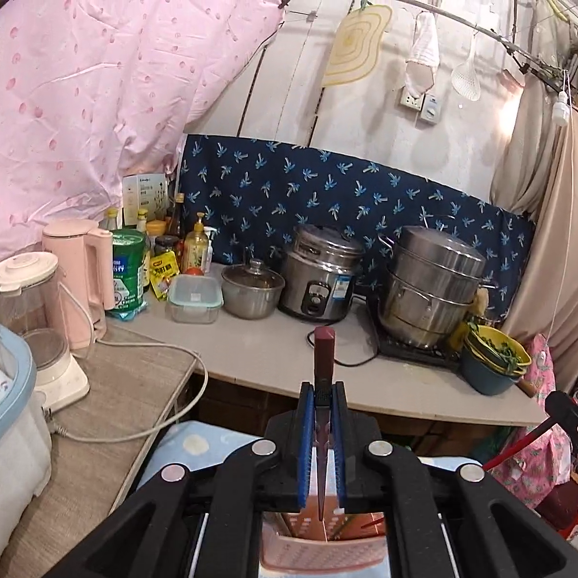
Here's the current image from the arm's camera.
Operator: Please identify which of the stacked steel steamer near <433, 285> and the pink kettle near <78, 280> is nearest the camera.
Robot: the pink kettle
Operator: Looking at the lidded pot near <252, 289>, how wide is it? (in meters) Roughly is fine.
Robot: approximately 0.18 m
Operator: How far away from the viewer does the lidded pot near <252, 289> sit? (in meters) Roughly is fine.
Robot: approximately 0.80 m
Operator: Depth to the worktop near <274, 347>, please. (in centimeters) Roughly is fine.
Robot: approximately 75 cm
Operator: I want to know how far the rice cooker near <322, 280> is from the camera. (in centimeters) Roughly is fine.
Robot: approximately 85 cm
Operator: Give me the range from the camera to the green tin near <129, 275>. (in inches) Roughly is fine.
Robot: approximately 24 in
